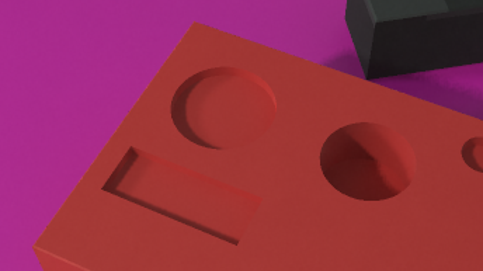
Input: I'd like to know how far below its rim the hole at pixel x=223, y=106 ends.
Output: 0.4 centimetres
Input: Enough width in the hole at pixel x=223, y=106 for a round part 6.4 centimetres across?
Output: no
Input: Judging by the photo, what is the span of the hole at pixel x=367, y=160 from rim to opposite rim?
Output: 2.8 centimetres
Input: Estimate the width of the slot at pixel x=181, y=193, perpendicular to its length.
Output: 1.7 centimetres
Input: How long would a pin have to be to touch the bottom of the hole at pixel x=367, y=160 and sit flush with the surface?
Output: 1.9 centimetres
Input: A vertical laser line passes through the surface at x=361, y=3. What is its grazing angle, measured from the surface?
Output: 2 degrees
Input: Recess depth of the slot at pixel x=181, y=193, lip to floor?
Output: 0.3 centimetres
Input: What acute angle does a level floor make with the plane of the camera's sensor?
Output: 37 degrees
